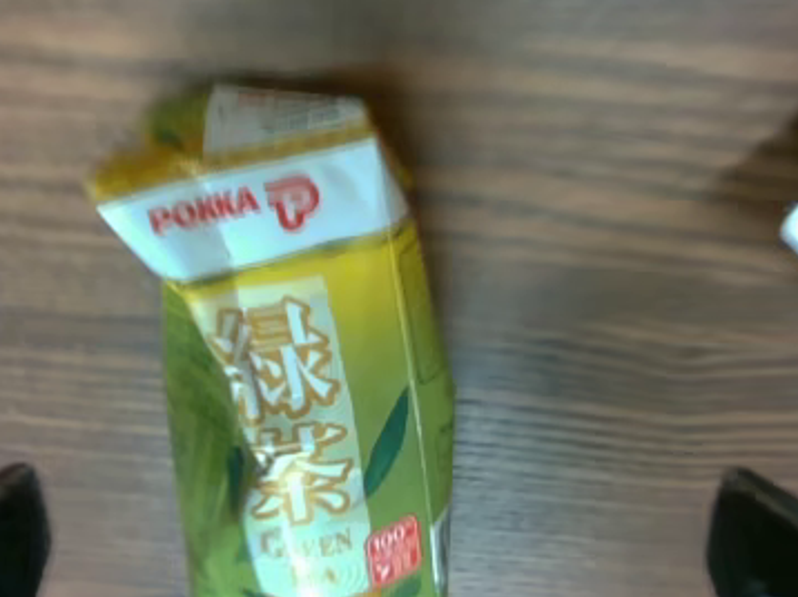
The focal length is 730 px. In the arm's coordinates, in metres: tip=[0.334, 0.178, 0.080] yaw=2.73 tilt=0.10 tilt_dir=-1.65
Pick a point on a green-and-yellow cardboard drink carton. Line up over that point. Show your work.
Green-and-yellow cardboard drink carton: at (250, 199)
Where the gripper would land: (382, 359)
Error right in the picture ≈ -0.023 m
Error up in the picture ≈ 0.030 m
Picture right, in the arm's axes = (cos(yaw), sin(yaw)) = (cos(2.73), sin(2.73)) = (-0.916, 0.400)
Picture up, in the arm's axes = (-sin(yaw), cos(yaw)) = (-0.400, -0.916)
Move = error right * picture right + error up * picture up = -0.023 * (-0.916, 0.400) + 0.030 * (-0.400, -0.916) = (0.009, -0.037) m
Target = tip + move = (0.334, 0.178) + (0.009, -0.037) = (0.343, 0.141) m
Length of the move = sqrt(0.009^2 + (-0.037)^2) = 0.038 m
Lined up already (within 0.02 m)? 0.038 >= 0.02, so no
